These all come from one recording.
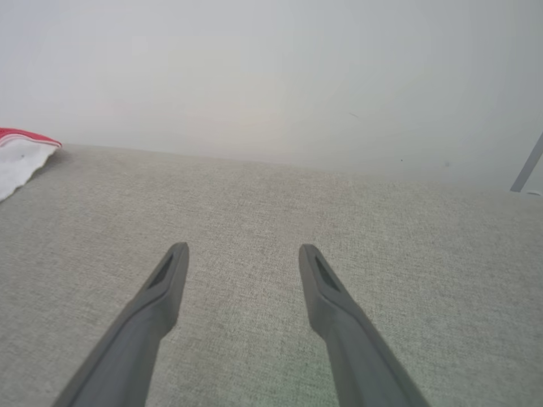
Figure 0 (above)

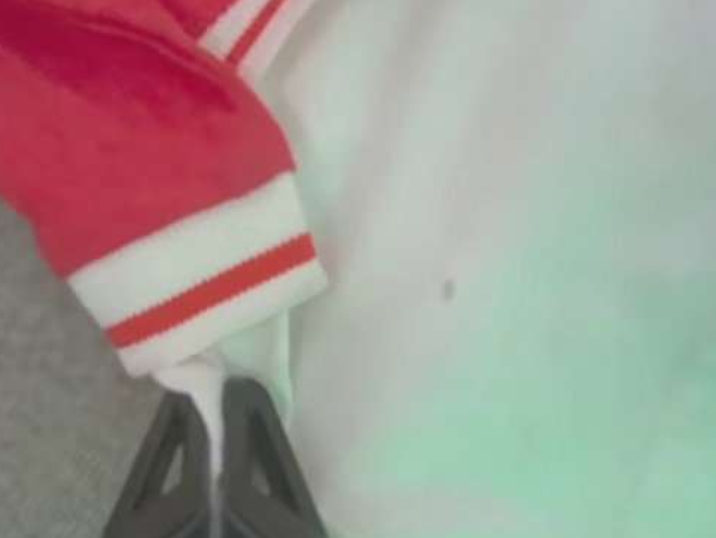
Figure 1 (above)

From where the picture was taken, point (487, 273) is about four inches away.
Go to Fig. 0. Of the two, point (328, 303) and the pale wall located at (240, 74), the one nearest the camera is point (328, 303).
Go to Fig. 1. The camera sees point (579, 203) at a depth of four inches.
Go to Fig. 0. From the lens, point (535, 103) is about fifteen inches away.
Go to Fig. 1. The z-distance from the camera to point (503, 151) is four inches.
